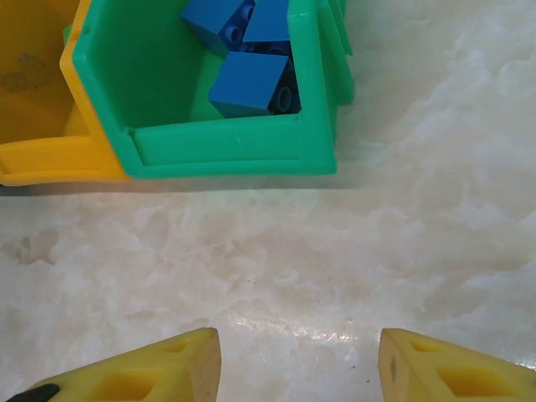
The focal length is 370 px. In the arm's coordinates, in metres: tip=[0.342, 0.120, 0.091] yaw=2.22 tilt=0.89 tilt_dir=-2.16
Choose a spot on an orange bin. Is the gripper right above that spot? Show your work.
Orange bin: at (48, 144)
Where the gripper would land: (367, 347)
Error right in the picture ≈ -0.172 m
Error up in the picture ≈ 0.116 m
Picture right, in the arm's axes = (cos(yaw), sin(yaw)) = (cos(2.22), sin(2.22)) = (-0.605, 0.797)
Picture up, in the arm's axes = (-sin(yaw), cos(yaw)) = (-0.797, -0.605)
Move = error right × picture right + error up × picture up = -0.172 × (-0.605, 0.797) + 0.116 × (-0.797, -0.605) = (0.012, -0.207) m
Goal = tip + move = (0.342, 0.120) + (0.012, -0.207) = (0.354, -0.087) m
Length of the move = √(0.012² + (-0.207)²) = 0.207 m
Lined up (within 0.02 m)? 0.207 ≥ 0.02, so no
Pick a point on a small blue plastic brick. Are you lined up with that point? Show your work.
Small blue plastic brick: at (218, 13)
Where the gripper would land: (367, 347)
Error right in the picture ≈ -0.065 m
Error up in the picture ≈ 0.186 m
Picture right, in the arm's axes = (cos(yaw), sin(yaw)) = (cos(2.22), sin(2.22)) = (-0.605, 0.797)
Picture up, in the arm's axes = (-sin(yaw), cos(yaw)) = (-0.797, -0.605)
Move = error right × picture right + error up × picture up = -0.065 × (-0.605, 0.797) + 0.186 × (-0.797, -0.605) = (-0.109, -0.164) m
Goal = tip + move = (0.342, 0.120) + (-0.109, -0.164) = (0.233, -0.044) m
Length of the move = √((-0.109)² + (-0.164)²) = 0.197 m
Lined up (within 0.02 m)? 0.197 ≥ 0.02, so no
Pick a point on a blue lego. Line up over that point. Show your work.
Blue lego: at (267, 32)
Where the gripper would land: (367, 347)
Error right in the picture ≈ -0.033 m
Error up in the picture ≈ 0.160 m
Picture right, in the arm's axes = (cos(yaw), sin(yaw)) = (cos(2.22), sin(2.22)) = (-0.605, 0.797)
Picture up, in the arm's axes = (-sin(yaw), cos(yaw)) = (-0.797, -0.605)
Move = error right × picture right + error up × picture up = -0.033 × (-0.605, 0.797) + 0.160 × (-0.797, -0.605) = (-0.108, -0.123) m
Goal = tip + move = (0.342, 0.120) + (-0.108, -0.123) = (0.234, -0.003) m
Length of the move = √((-0.108)² + (-0.123)²) = 0.164 m
Already lined up (within 0.02 m)? 0.164 ≥ 0.02, so no
